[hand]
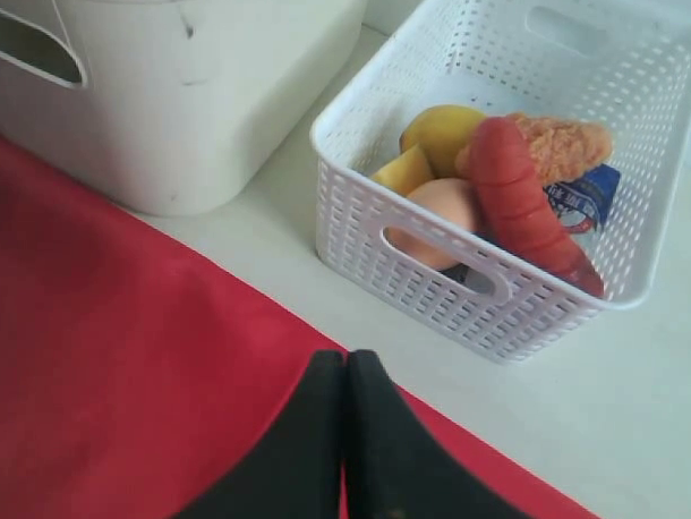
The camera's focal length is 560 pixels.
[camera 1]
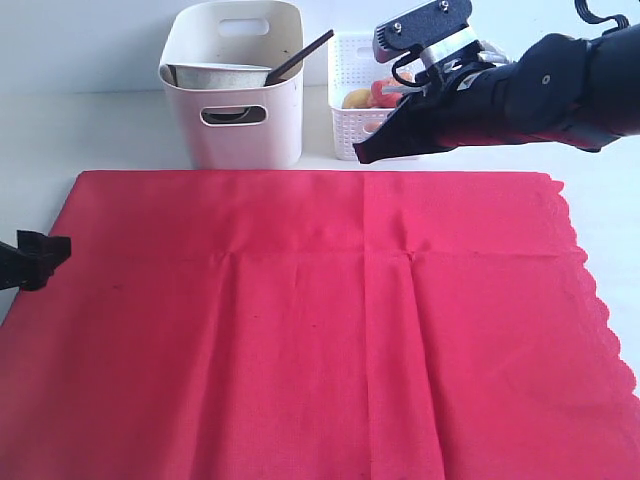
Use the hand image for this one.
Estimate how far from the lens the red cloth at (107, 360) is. about 253 mm
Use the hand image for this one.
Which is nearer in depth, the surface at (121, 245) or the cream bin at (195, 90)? the cream bin at (195, 90)
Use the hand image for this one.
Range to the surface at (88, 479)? about 228 mm
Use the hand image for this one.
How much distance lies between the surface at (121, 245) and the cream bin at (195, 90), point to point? about 101 mm
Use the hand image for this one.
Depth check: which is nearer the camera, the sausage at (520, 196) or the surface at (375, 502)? the surface at (375, 502)
